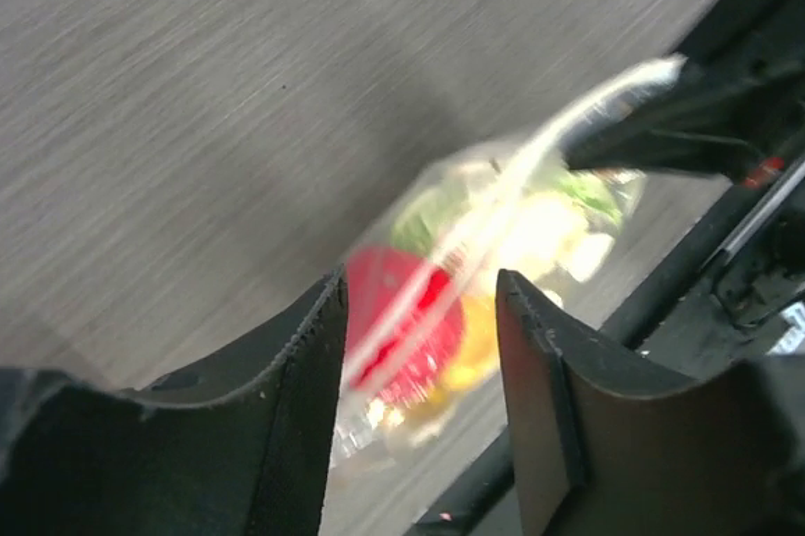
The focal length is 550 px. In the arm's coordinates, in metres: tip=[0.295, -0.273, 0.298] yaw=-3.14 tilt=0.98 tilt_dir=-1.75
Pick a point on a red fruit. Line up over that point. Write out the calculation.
Red fruit: at (375, 284)
Where the gripper would land: (335, 255)
Error right in the picture ≈ 0.006 m
Error up in the picture ≈ -0.012 m
Picture right, in the arm's axes = (cos(yaw), sin(yaw)) = (cos(-3.14), sin(-3.14)) = (-1.000, -0.002)
Picture up, in the arm's axes = (-sin(yaw), cos(yaw)) = (0.002, -1.000)
Move = error right × picture right + error up × picture up = 0.006 × (-1.000, -0.002) + (-0.012) × (0.002, -1.000) = (-0.006, 0.012) m
Goal = tip + move = (0.295, -0.273) + (-0.006, 0.012) = (0.289, -0.261) m
Distance to move = √((-0.006)² + 0.012²) = 0.013 m
Already lined up (within 0.02 m)? 0.013 < 0.02, so yes
